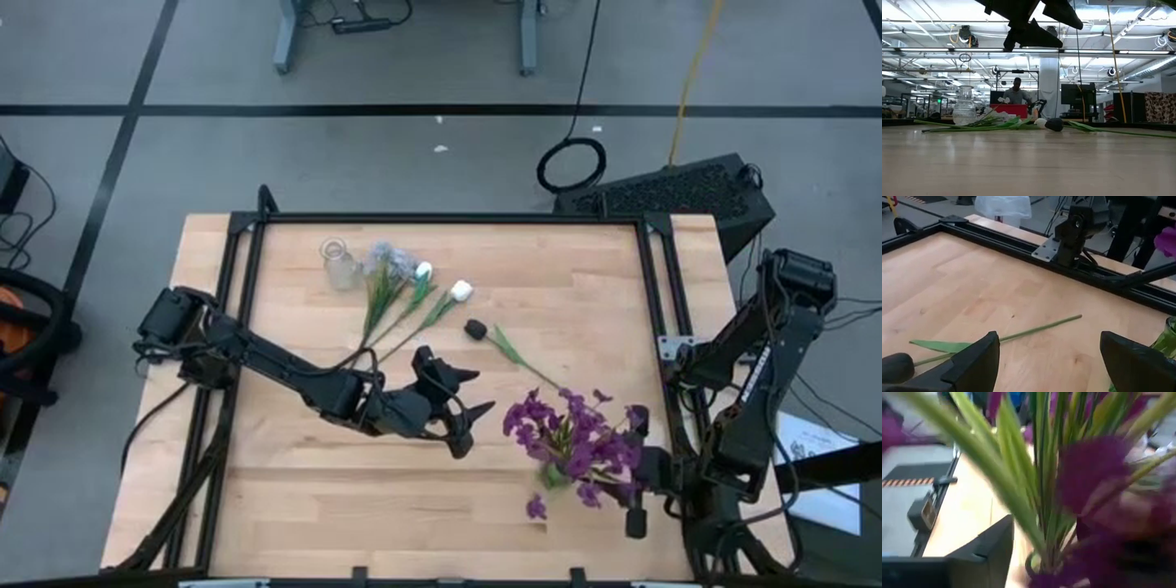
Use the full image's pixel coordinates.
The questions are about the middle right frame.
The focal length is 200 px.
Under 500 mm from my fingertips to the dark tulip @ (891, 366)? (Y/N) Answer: Y
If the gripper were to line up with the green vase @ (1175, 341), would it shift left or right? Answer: right
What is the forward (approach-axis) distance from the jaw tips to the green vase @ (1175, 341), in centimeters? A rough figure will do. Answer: 8 cm
